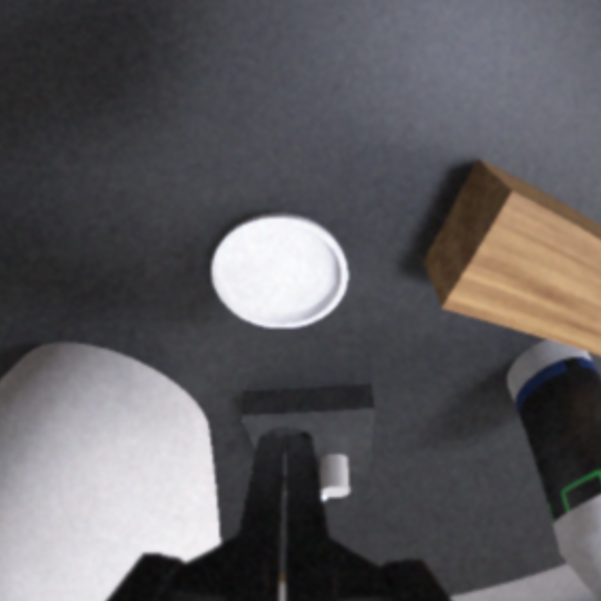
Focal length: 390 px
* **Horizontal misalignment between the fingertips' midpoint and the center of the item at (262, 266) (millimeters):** 6
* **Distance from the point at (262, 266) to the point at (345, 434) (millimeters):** 107
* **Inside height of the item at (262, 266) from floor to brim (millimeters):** 6
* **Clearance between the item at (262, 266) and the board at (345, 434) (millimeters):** 52
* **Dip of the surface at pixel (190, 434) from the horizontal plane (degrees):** 77
